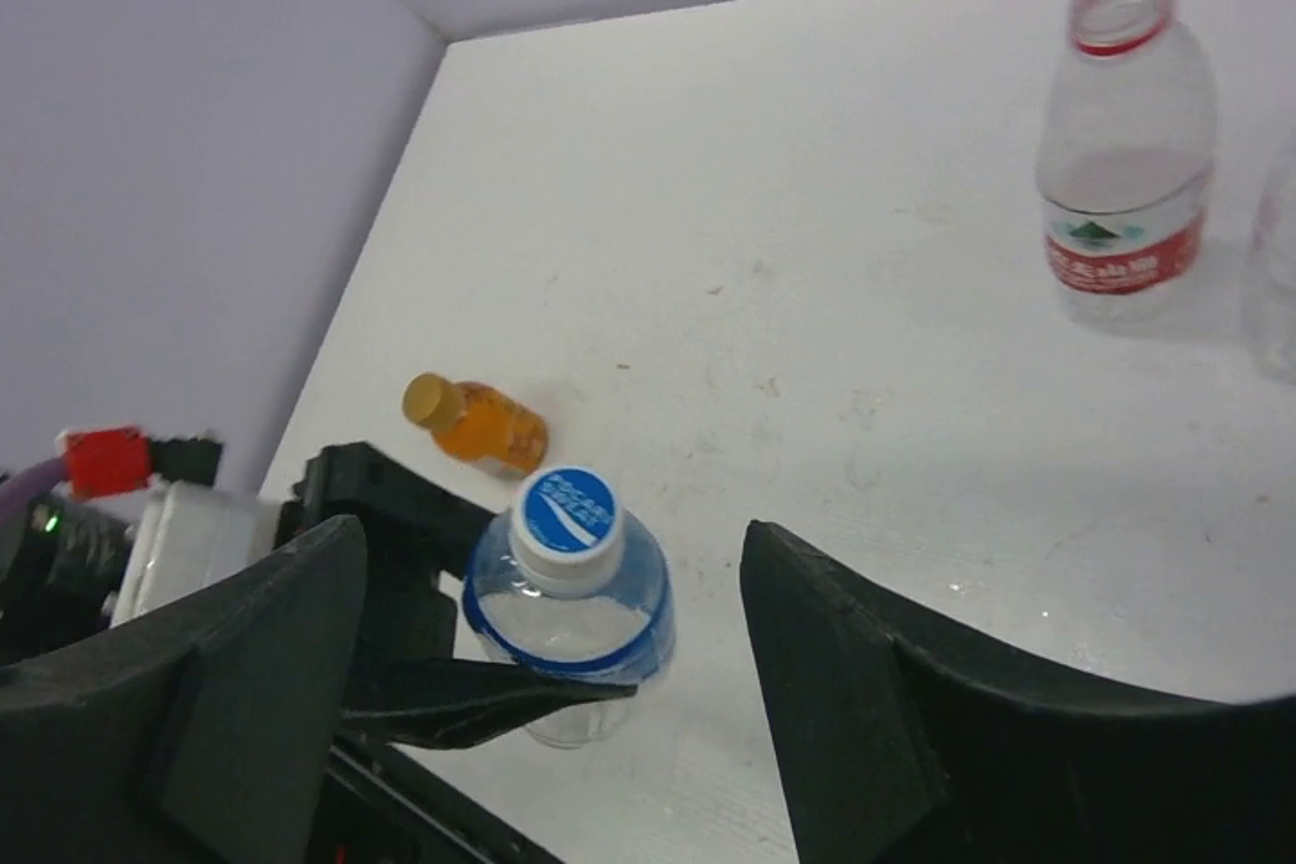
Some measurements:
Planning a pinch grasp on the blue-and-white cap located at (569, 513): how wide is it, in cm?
It's about 2.8 cm across.

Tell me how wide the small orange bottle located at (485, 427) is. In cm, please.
I'd say 5.9 cm.

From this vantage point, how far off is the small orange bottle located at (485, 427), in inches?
About 23.1 in.

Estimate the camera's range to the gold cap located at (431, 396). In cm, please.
It's about 56.5 cm away.

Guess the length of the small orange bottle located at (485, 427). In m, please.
About 0.123 m, I think.

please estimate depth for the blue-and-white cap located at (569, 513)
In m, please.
Close to 0.203 m.

